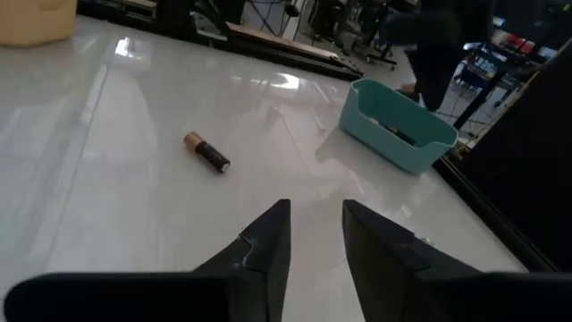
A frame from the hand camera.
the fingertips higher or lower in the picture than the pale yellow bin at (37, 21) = lower
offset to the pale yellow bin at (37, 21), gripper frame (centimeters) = 26.4 left, 8.7 up, 22.5 forward
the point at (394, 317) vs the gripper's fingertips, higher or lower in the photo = lower
